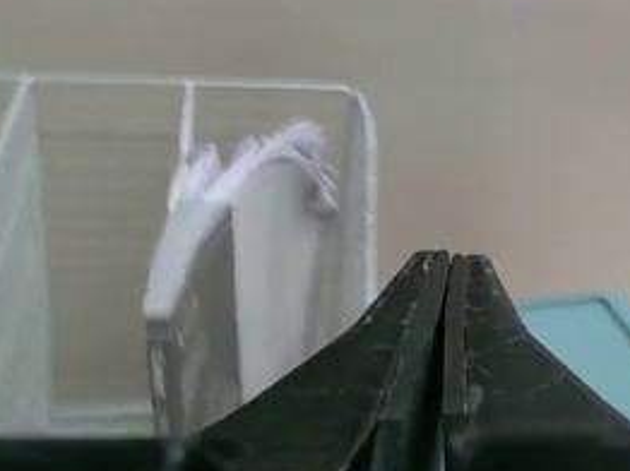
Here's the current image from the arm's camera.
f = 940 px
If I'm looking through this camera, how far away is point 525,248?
Roughly 70.1 cm from the viewpoint.
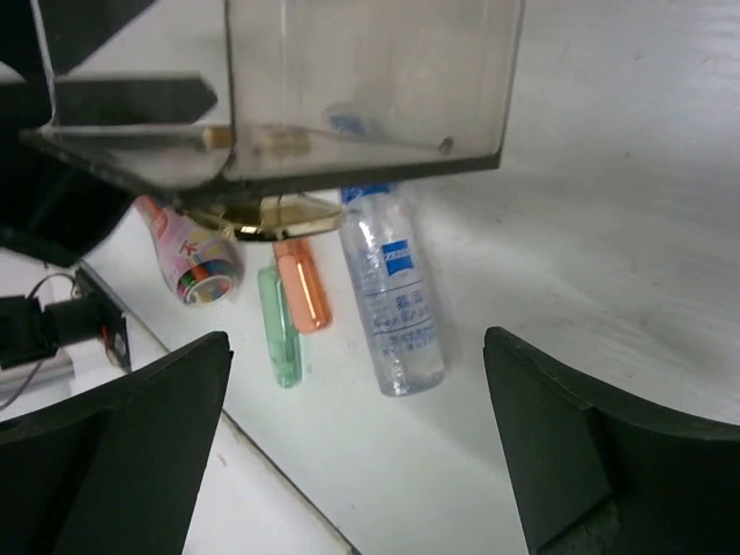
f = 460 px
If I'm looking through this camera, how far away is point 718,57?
Roughly 12.3 cm from the viewpoint.
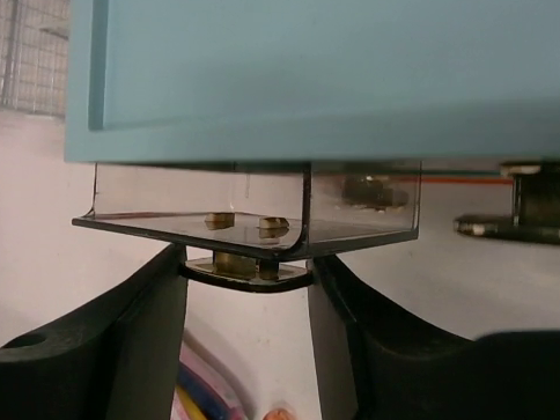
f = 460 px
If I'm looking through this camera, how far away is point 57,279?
Roughly 43.3 cm from the viewpoint.
